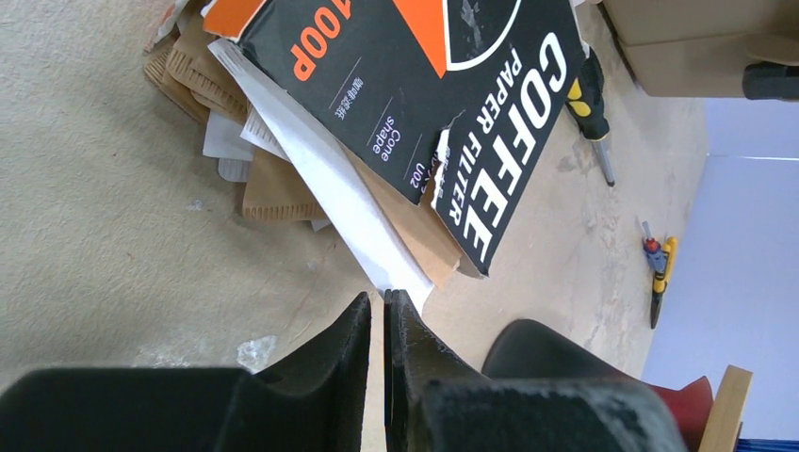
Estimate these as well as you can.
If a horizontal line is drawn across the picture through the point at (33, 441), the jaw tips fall above it.
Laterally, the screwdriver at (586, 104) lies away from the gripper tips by 140 millimeters to the right.
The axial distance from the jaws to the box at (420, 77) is 38 millimeters.
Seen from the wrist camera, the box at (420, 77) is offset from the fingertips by 13 millimeters to the right.
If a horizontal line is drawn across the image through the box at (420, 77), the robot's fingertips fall below it.
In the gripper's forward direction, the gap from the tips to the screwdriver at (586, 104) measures 182 millimeters.
